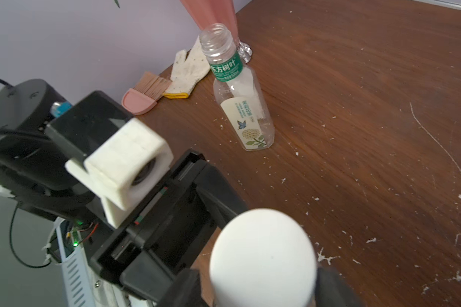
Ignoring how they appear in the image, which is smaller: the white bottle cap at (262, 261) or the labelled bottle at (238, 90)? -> white bottle cap
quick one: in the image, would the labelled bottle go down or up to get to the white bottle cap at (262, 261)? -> down
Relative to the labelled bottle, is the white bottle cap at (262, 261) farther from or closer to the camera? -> closer
